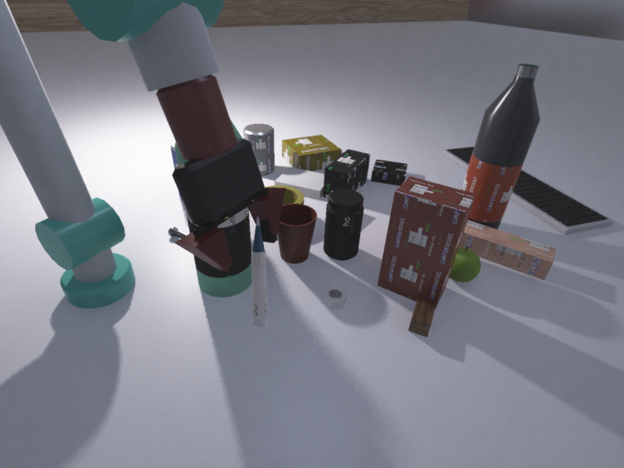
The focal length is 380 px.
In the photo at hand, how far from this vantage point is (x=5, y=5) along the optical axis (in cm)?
39.9

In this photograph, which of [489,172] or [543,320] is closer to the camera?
[543,320]

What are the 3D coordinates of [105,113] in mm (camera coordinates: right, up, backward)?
(-704, 410, -1279)

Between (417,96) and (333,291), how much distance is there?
52.12 inches

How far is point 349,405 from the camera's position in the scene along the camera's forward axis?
0.445 metres

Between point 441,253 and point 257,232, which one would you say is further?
point 441,253

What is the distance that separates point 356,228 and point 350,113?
2.874 feet

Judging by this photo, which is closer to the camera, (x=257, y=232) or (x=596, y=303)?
(x=257, y=232)

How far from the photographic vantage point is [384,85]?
1776mm

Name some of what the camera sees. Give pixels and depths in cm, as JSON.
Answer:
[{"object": "box", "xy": [508, 250], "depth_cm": 65.7}, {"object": "jar", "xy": [343, 224], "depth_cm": 61.9}, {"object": "block", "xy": [422, 318], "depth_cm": 53.0}]

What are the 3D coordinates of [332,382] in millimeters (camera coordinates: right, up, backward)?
(25, -185, -469)

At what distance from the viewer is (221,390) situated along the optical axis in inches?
17.84

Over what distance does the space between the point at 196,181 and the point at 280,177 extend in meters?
0.598

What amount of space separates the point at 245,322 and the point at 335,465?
226 mm

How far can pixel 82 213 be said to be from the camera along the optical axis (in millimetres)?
499

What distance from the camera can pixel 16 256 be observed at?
64.4 centimetres

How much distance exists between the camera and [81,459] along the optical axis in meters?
0.384

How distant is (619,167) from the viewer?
107.0 cm
